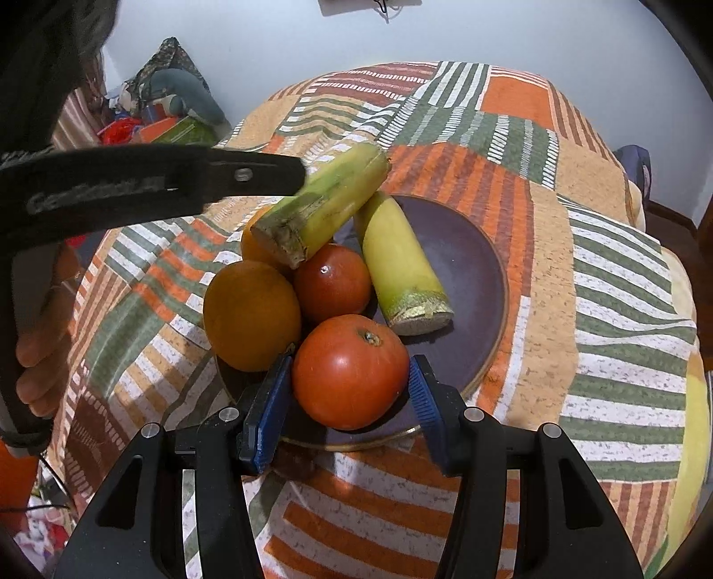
How far does the point at 161,116 lie from the point of view of this shot?
=> 96.7 cm
Depth of the point at 296,230 from the viewer?
=> 12.2 cm
Where along the depth axis is the point at 521,124, counting from the camera?
=> 24.9 cm
Do you think the point at 488,145 or the point at 396,254 is closer to the camera?
=> the point at 396,254
So how far away from us is the point at 269,294 in this picture?
=> 13.5 cm
What is the depth value of the point at 325,329?
=> 11.1 cm
What's the spatial distance between the point at 269,294 and the point at 296,230?
=> 3.5 cm
